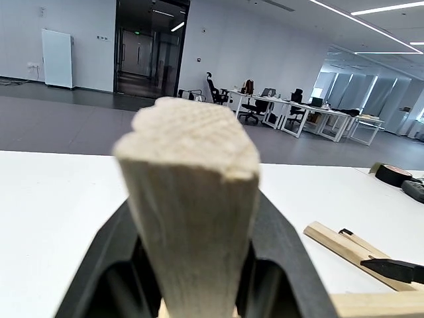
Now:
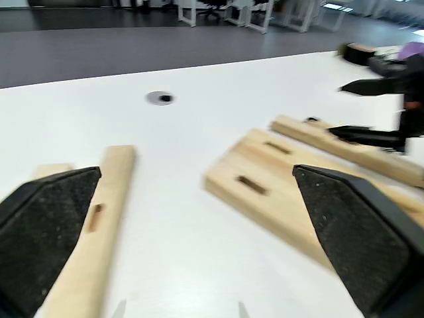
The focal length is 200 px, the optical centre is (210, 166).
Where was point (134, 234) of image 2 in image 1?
hidden
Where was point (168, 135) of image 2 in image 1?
hidden
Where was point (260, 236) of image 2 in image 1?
out of view
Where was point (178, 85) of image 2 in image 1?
hidden
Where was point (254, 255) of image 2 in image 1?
out of view
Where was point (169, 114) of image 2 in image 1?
hidden
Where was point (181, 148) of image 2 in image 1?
hidden
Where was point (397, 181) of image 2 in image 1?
out of view
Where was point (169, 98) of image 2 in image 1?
hidden
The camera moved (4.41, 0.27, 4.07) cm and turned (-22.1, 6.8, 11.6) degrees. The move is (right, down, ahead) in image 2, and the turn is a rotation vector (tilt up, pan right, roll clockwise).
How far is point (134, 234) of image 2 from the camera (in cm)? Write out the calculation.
Same point in image 1: hidden, so can't triangulate
Depth by eye ~ 20.6 cm
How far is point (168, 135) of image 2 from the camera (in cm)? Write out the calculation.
Same point in image 1: hidden, so can't triangulate
Depth by eye ~ 34.4 cm
